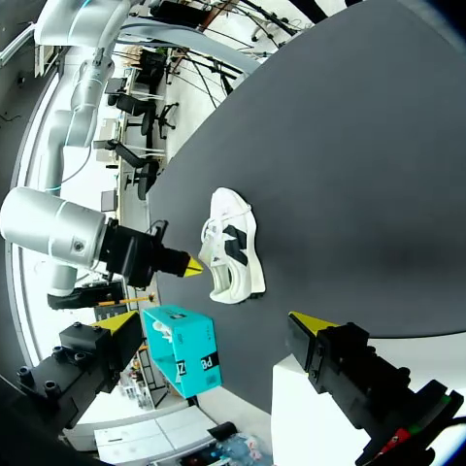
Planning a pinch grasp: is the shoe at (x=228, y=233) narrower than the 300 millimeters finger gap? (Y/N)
Y
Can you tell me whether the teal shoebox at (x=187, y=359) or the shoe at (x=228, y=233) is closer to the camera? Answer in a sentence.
For the teal shoebox at (x=187, y=359) versus the shoe at (x=228, y=233), closer to the camera is the shoe.
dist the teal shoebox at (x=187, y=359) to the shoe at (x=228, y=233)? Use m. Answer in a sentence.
The distance separating the teal shoebox at (x=187, y=359) and the shoe at (x=228, y=233) is roughly 0.446 meters.
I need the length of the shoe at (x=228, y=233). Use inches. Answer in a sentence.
Based on the photo, the length of the shoe at (x=228, y=233) is estimated at 10.9 inches.
